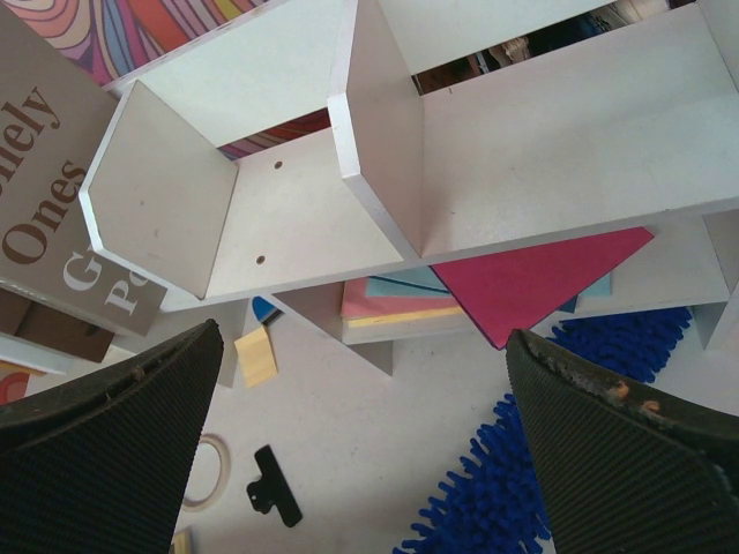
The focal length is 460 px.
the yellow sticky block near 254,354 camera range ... 643 millimetres
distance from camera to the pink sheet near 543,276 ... 368 millimetres
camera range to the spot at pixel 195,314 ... 608 millimetres
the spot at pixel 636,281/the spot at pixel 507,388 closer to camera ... the spot at pixel 636,281
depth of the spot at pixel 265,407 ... 602 millimetres
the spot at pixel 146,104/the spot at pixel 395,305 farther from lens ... the spot at pixel 395,305
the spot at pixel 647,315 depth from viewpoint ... 412 millimetres
